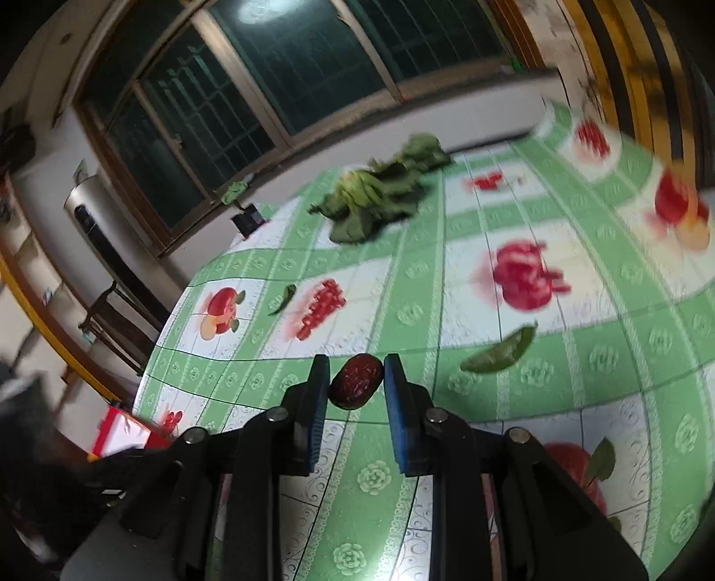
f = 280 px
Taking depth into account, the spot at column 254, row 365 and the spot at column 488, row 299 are 9.5 inches apart.
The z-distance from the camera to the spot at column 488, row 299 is 7.8 inches.
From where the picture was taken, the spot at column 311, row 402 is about 3.4 inches away.
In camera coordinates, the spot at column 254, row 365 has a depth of 11.1 inches.
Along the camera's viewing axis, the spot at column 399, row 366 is 4.3 inches out.
